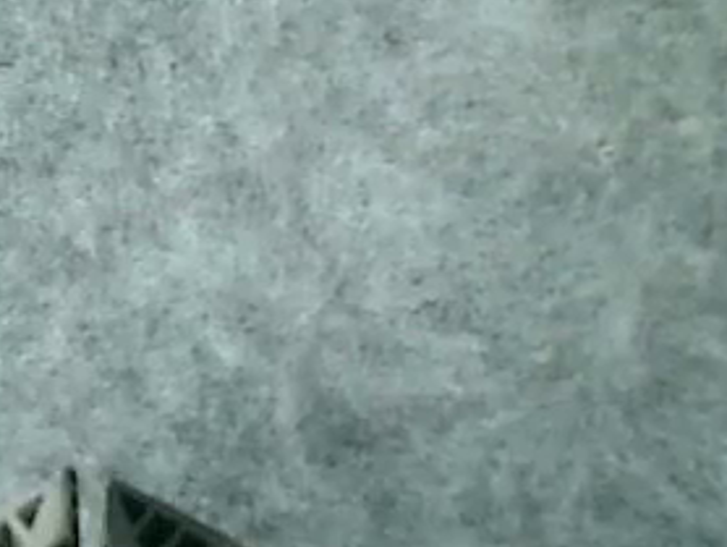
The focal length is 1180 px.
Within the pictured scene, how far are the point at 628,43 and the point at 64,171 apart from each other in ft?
0.240

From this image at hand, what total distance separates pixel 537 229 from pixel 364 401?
0.100 ft

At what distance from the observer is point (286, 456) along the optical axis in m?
0.145

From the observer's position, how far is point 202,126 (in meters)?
0.153

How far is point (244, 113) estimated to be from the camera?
0.153 meters

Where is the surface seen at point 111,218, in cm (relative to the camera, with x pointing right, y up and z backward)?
(-3.2, 0.7, -15.1)

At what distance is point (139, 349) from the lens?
148 millimetres

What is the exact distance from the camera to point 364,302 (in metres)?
0.149

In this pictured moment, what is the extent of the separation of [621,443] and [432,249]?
33mm

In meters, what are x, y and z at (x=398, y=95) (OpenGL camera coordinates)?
(0.004, 0.022, -0.154)

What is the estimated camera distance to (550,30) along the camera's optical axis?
0.513ft

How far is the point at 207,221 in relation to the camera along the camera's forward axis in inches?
5.94

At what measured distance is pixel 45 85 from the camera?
15.4cm

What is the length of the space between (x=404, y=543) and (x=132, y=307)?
45 mm

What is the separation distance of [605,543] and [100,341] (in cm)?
6.7

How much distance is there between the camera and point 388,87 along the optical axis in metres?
0.154

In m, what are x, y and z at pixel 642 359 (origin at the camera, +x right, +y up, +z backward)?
(0.034, -0.011, -0.149)
